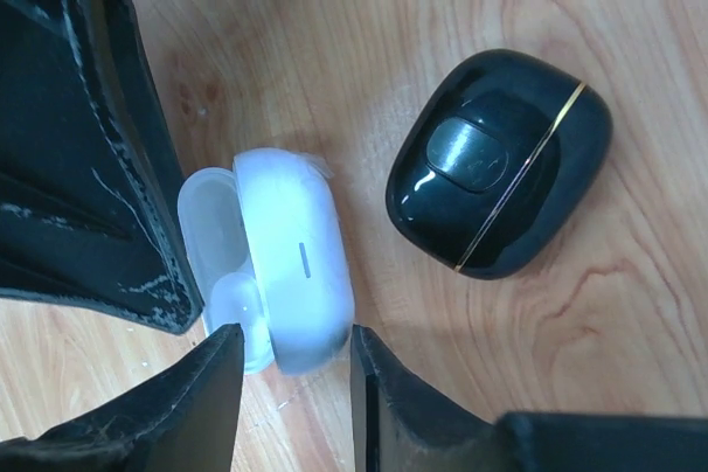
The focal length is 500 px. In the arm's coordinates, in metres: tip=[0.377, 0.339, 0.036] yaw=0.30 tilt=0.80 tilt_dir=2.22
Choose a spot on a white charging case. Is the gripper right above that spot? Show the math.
White charging case: at (258, 221)
Where the gripper would land: (290, 338)
Gap right in the picture ~ -0.006 m
Gap up in the picture ~ 0.035 m
Picture right, in the arm's axes = (cos(yaw), sin(yaw)) = (cos(0.30), sin(0.30)) = (0.955, 0.296)
Picture up, in the arm's axes = (-sin(yaw), cos(yaw)) = (-0.296, 0.955)
Move = gap right * picture right + gap up * picture up = -0.006 * (0.955, 0.296) + 0.035 * (-0.296, 0.955) = (-0.016, 0.032) m
Target = tip + move = (0.377, 0.339) + (-0.016, 0.032) = (0.361, 0.371) m
Length of the move = sqrt((-0.016)**2 + 0.032**2) = 0.036 m
Lined up (within 0.02 m)? 0.036 >= 0.02, so no
